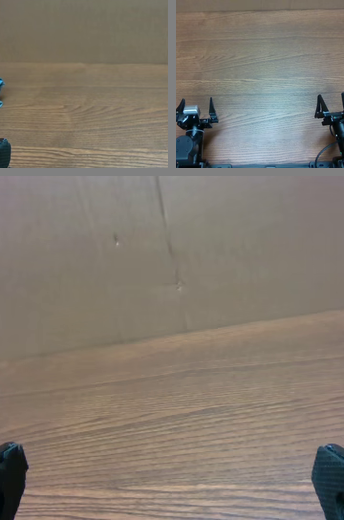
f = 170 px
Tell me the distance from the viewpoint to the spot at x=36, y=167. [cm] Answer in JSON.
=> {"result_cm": 27.3}
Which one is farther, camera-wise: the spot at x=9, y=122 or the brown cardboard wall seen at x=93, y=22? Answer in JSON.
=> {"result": "brown cardboard wall seen at x=93, y=22"}
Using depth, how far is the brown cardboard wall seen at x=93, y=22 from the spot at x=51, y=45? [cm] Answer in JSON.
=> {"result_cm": 16.3}
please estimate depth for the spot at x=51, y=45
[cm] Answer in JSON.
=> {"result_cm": 61.0}
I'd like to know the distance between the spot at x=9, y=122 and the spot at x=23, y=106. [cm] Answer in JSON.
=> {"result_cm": 5.5}
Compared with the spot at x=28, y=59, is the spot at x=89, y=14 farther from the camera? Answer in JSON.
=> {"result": false}
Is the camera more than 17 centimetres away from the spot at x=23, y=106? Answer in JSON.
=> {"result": true}
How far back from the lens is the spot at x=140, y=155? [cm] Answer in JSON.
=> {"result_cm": 28.3}
